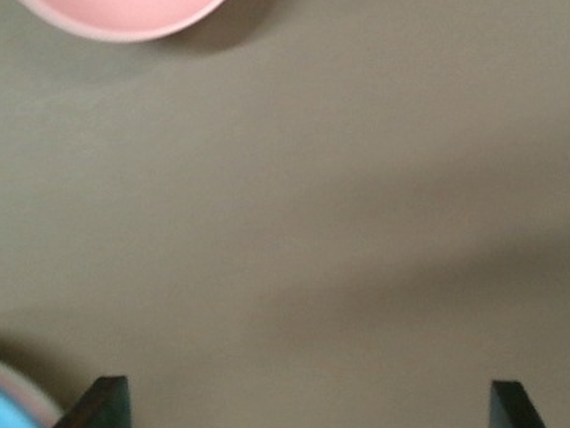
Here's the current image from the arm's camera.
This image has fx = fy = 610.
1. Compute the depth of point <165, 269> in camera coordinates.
369 millimeters.
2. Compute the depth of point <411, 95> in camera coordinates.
339 millimeters.
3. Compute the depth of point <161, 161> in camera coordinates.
360 millimeters.
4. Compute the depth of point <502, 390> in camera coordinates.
136 millimeters.
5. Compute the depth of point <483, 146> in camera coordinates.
339 millimeters.
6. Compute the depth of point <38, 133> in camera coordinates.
364 millimeters.
